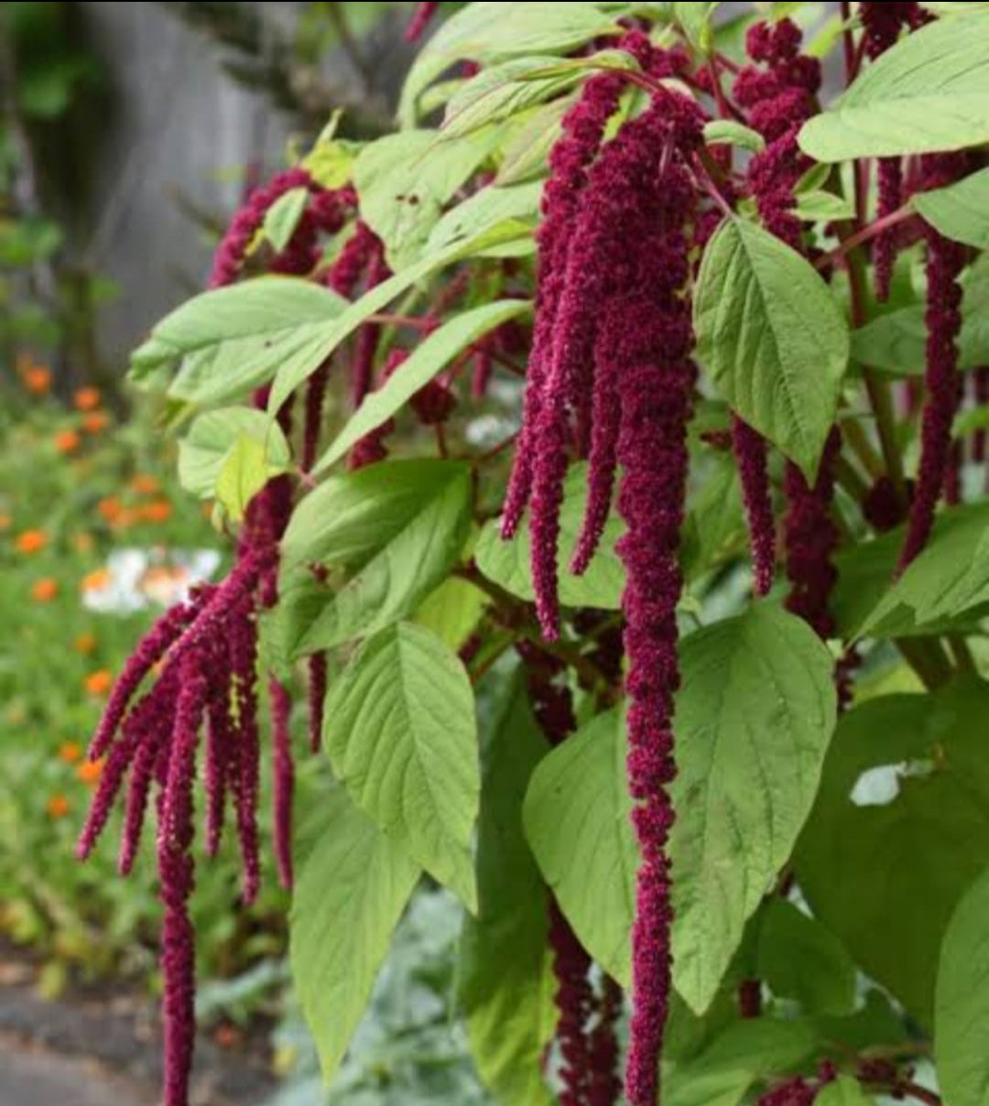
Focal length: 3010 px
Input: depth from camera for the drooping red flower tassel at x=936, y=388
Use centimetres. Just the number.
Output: 149.2
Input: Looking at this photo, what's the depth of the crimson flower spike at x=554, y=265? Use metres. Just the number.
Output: 1.383
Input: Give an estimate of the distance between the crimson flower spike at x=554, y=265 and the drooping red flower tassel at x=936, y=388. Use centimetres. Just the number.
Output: 22.6
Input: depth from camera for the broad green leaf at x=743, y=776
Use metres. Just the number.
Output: 1.460
